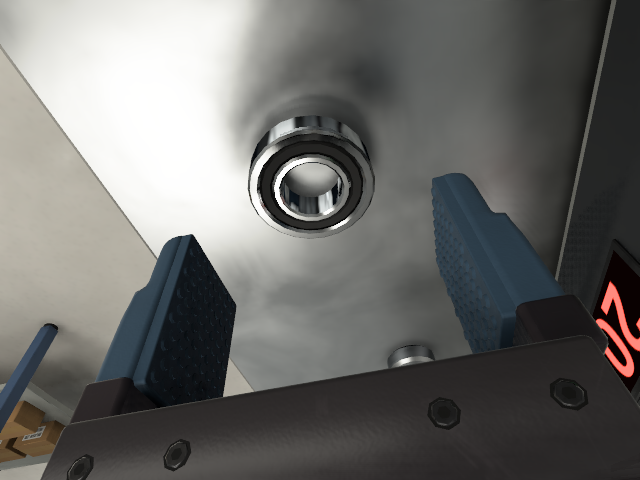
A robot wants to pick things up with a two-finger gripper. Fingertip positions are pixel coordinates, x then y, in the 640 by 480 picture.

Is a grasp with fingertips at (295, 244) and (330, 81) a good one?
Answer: Yes

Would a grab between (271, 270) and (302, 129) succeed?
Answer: No

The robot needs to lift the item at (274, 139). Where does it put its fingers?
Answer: [[224, 179], [396, 170]]

